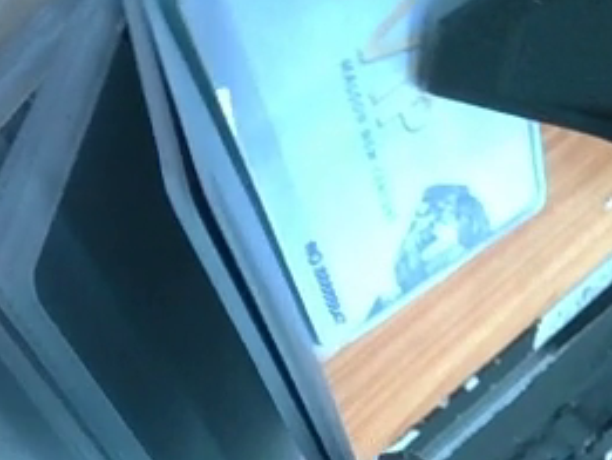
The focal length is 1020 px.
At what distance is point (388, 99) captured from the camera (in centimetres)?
17.8

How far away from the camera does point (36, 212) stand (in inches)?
4.60

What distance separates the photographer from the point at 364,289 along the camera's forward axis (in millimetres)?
200

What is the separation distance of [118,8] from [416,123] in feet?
0.206

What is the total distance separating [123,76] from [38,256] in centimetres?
3.7

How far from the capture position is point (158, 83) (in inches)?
5.42

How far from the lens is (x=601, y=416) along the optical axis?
324 millimetres

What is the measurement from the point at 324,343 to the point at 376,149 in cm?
4.3

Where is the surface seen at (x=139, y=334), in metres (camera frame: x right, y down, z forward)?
(-0.022, 0.014, 0.130)

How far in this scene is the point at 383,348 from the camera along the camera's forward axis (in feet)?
0.771

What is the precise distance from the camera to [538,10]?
157mm

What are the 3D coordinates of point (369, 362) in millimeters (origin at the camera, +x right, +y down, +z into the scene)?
(14, 31, 234)

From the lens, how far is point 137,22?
0.141 meters

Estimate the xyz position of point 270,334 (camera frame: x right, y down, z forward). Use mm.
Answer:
(-5, 14, 130)

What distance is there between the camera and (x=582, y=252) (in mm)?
279
